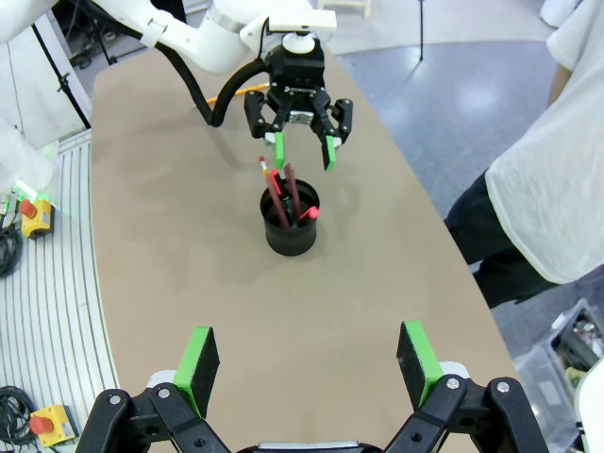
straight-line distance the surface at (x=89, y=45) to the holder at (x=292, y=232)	3.01 m.
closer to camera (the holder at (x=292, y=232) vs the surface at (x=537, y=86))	The holder at (x=292, y=232).
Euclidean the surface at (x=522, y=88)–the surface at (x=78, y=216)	2.88 m.
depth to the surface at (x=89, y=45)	2.22 m.
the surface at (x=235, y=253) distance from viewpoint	0.54 m.
